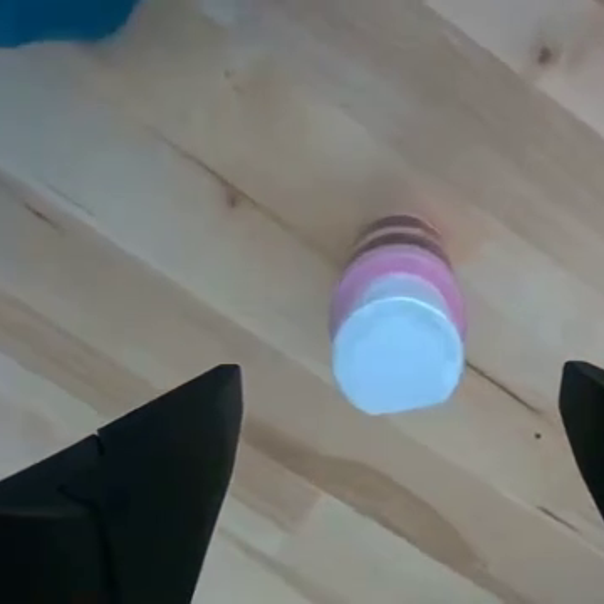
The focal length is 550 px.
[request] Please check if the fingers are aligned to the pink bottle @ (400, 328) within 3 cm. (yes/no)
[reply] yes
